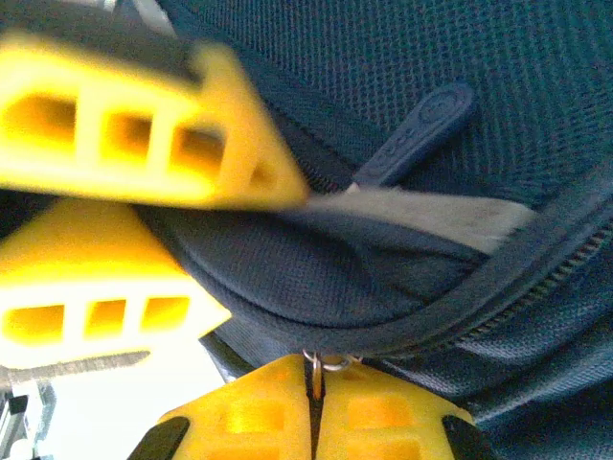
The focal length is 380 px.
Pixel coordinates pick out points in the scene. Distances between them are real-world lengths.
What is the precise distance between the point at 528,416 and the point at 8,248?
4.35 inches

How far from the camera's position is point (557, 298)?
64 mm

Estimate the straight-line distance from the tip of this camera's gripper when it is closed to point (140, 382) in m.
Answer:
0.357

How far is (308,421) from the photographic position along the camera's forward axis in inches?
2.57

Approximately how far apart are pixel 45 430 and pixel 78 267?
68.1 cm

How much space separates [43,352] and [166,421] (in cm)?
2.9

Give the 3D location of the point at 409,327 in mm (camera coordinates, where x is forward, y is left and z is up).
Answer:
(66, -18, -16)

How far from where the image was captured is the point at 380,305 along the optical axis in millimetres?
68

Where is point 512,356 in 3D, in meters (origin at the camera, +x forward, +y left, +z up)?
(0.070, -0.039, -0.023)

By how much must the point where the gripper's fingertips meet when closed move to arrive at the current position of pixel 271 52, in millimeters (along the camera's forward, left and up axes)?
(16, 11, 88)

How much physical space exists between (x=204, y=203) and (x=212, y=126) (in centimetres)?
1.6

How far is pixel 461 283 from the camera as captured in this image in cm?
6.5

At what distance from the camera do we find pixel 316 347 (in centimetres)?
6.9

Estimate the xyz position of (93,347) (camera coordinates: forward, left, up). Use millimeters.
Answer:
(76, 43, -23)

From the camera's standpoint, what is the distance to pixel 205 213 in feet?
0.260

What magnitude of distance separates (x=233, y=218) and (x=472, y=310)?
4.9 cm

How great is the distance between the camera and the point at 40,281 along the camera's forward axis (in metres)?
0.066

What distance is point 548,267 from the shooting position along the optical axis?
60 millimetres

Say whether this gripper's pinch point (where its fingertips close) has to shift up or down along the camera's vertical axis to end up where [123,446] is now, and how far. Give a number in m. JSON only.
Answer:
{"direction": "down", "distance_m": 0.195}

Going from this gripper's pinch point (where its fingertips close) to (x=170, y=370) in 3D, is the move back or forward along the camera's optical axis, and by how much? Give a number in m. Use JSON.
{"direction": "forward", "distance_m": 0.252}

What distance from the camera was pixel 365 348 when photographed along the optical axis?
2.66 inches
